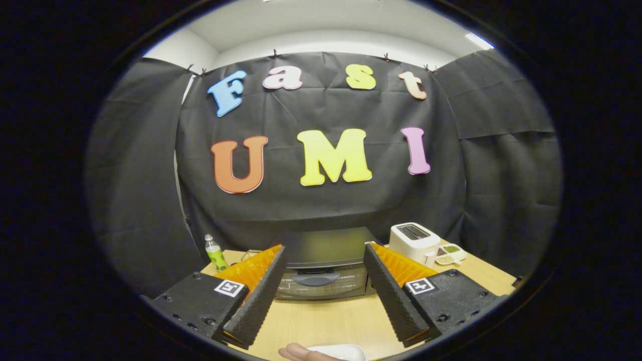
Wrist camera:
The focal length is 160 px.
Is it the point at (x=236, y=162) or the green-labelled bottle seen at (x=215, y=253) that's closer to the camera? The point at (x=236, y=162) and the green-labelled bottle seen at (x=215, y=253) differ in depth, and the closer of them is the green-labelled bottle seen at (x=215, y=253).
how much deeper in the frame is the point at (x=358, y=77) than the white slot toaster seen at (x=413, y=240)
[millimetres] Compared with the white slot toaster seen at (x=413, y=240), the point at (x=358, y=77) is farther from the lens by 351 mm.
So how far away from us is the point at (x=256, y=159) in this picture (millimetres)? From the viewpoint of this photo, the point at (x=256, y=159) is 718 mm away.
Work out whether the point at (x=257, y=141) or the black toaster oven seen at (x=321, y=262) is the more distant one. When the point at (x=257, y=141) and the black toaster oven seen at (x=321, y=262) are compared by camera distance, the farther is the point at (x=257, y=141).
